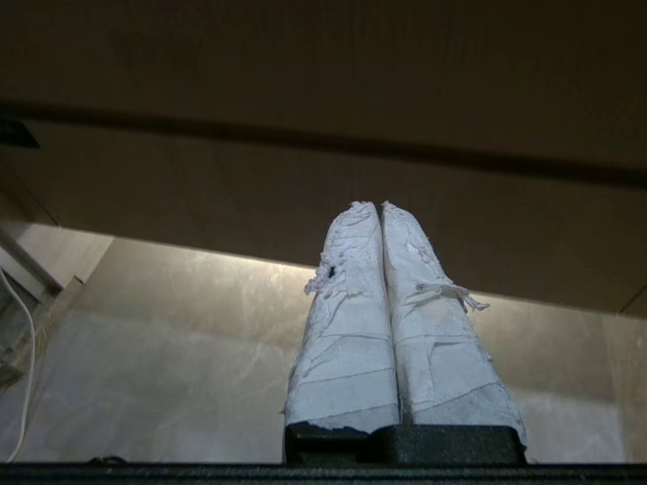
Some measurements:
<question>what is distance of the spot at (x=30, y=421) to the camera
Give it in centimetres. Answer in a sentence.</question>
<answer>The distance between the lens and the spot at (x=30, y=421) is 82.4 centimetres.</answer>
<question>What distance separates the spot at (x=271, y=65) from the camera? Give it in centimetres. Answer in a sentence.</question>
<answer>The camera sees the spot at (x=271, y=65) at a depth of 45.3 centimetres.</answer>
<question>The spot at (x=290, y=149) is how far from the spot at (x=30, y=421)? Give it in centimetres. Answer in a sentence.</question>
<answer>In the real scene, the spot at (x=30, y=421) and the spot at (x=290, y=149) are separated by 72.8 centimetres, point to point.</answer>
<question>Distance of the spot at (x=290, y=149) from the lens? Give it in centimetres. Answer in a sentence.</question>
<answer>The spot at (x=290, y=149) lies at roughly 54.6 centimetres from the camera.</answer>
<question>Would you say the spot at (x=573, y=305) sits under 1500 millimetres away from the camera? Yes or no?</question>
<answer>yes</answer>
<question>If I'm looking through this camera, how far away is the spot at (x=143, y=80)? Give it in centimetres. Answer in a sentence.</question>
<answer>The spot at (x=143, y=80) lies at roughly 50.9 centimetres from the camera.</answer>
